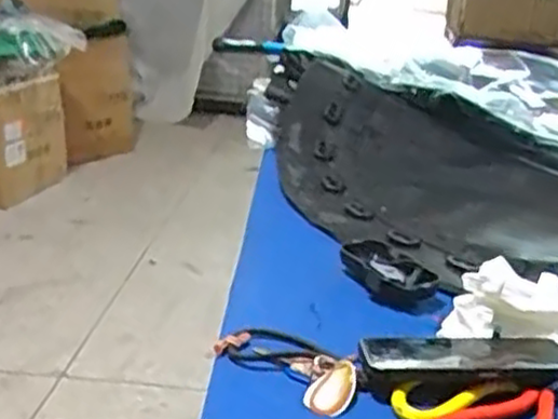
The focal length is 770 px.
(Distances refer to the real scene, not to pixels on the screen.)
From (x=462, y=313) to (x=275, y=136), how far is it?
516 mm

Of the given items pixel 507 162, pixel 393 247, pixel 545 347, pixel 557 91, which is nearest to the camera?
pixel 545 347

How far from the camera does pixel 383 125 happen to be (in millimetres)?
1114

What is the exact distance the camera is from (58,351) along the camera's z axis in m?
2.145

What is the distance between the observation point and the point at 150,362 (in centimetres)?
187.5

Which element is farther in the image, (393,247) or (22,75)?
(22,75)

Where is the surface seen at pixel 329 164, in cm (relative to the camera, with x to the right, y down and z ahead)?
(6.7, -5.9, 101.1)

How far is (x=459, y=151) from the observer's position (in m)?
1.088

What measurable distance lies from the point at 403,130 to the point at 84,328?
1390 mm

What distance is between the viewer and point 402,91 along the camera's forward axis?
44.01 inches

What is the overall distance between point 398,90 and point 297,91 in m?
0.151

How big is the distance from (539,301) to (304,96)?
2.008 ft

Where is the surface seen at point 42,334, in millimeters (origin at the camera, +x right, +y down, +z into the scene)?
(-661, 350, 2206)

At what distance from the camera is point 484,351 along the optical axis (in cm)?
63.2

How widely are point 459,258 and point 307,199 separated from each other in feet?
0.809

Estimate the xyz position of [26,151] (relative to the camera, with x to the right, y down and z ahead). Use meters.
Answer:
(-0.878, -0.201, 2.757)

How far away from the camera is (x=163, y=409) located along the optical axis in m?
1.739

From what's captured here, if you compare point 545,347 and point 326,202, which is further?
point 326,202

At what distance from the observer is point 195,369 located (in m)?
1.818

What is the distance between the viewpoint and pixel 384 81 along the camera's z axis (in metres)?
1.159

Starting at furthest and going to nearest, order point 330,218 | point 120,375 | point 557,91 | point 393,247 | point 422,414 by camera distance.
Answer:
1. point 120,375
2. point 557,91
3. point 330,218
4. point 393,247
5. point 422,414

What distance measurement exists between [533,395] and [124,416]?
1.358 meters

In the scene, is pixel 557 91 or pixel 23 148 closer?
pixel 557 91
